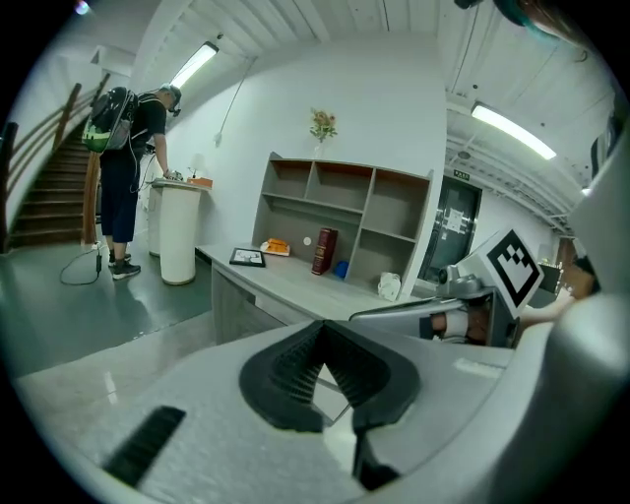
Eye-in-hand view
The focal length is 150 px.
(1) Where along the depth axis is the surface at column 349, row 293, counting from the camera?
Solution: 576mm
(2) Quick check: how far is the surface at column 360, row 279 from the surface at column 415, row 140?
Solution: 807mm
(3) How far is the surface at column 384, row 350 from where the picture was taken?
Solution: 61mm
